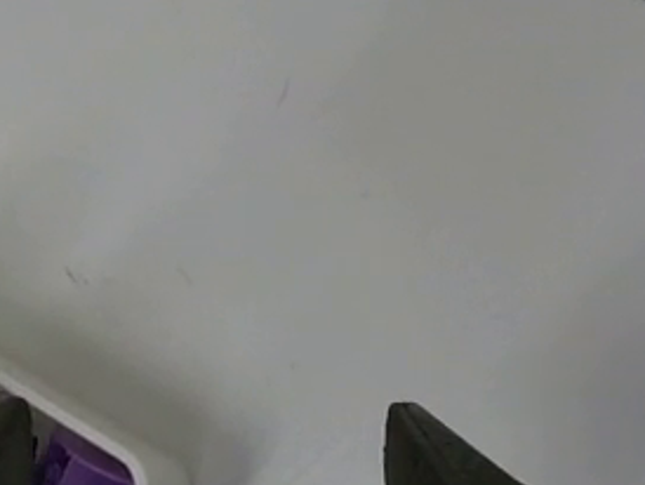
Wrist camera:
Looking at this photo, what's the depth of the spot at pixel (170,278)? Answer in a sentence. The camera sees the spot at pixel (170,278) at a depth of 0.388 m.
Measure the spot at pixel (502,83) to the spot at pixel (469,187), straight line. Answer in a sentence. distance from the spot at pixel (502,83) to the spot at pixel (469,187) is roughly 0.043 m
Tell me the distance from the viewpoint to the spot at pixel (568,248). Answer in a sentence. Measured from the camera, the spot at pixel (568,248) is 0.344 m away.
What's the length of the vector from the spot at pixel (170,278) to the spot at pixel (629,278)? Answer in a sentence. The distance of the spot at pixel (170,278) from the spot at pixel (629,278) is about 0.180 m.
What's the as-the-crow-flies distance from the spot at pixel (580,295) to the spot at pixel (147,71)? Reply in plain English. Straight-line distance, the spot at pixel (580,295) to the spot at pixel (147,71): 0.212 m.
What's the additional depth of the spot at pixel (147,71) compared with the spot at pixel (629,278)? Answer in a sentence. The distance from the camera to the spot at pixel (147,71) exceeds that to the spot at pixel (629,278) by 0.084 m.
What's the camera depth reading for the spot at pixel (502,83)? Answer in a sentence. The distance between the lens and the spot at pixel (502,83) is 0.367 m.
